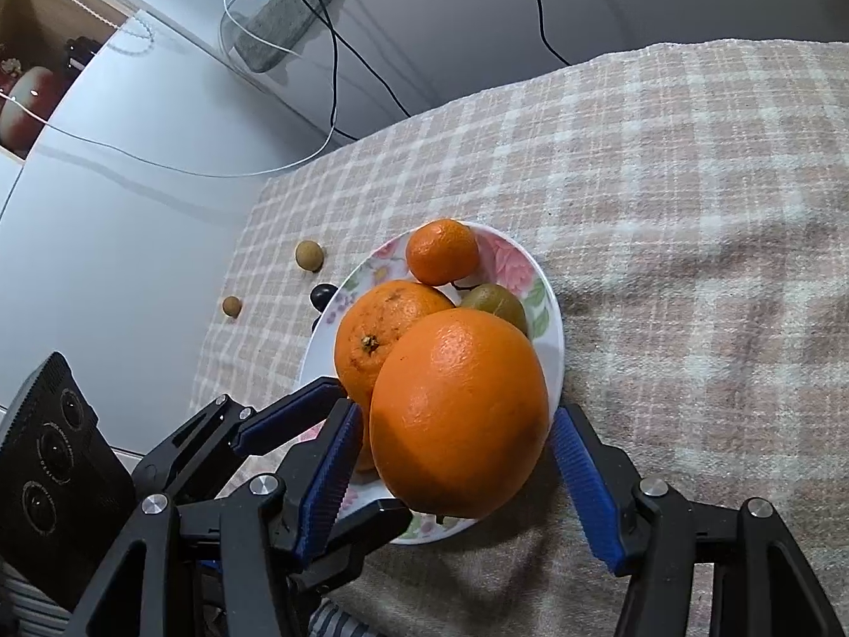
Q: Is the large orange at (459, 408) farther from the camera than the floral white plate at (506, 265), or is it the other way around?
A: floral white plate
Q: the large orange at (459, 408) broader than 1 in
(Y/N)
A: Y
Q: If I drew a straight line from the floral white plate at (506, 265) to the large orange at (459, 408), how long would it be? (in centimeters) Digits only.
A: 11.0
